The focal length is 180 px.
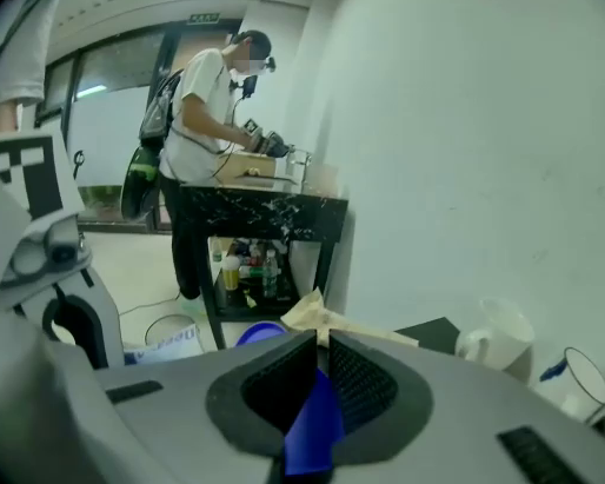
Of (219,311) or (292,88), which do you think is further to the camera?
(292,88)

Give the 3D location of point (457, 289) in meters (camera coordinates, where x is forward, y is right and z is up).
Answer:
(0.209, 0.236, -0.073)

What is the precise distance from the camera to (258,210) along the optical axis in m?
0.49

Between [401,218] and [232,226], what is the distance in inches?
17.36

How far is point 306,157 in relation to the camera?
0.89 m

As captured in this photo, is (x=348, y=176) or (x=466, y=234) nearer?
(x=466, y=234)

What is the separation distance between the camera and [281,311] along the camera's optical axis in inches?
28.30

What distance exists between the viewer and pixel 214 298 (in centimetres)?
60.5

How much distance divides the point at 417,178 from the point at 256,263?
88.2 cm

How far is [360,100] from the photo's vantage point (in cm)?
49.3

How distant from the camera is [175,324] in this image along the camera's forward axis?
95.9cm

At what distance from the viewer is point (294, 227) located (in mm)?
534

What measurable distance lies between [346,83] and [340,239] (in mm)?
672

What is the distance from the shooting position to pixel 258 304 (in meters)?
0.74

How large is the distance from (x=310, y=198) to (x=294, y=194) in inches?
1.78

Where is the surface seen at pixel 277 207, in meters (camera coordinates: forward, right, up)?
(0.500, -0.072, 0.097)

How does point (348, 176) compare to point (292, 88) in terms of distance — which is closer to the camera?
point (348, 176)
